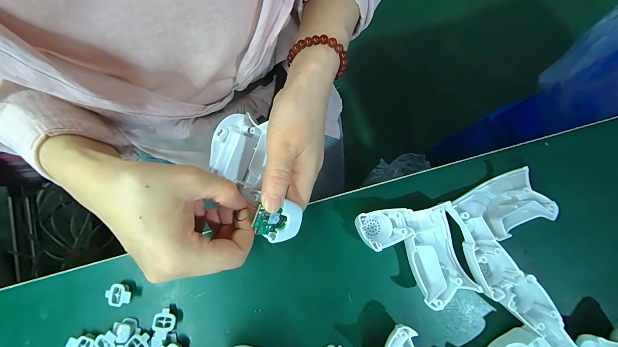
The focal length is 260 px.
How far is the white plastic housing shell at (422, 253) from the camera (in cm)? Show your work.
Edges: (395, 208), (441, 310)
Physical size ≈ 11.4 cm
Size in pixels = √((441 - 395)² + (310 - 208)²) = 112 px
Distance = focal length · physical size / size in pixels = 260 · 11.4 / 112 = 26.5 cm
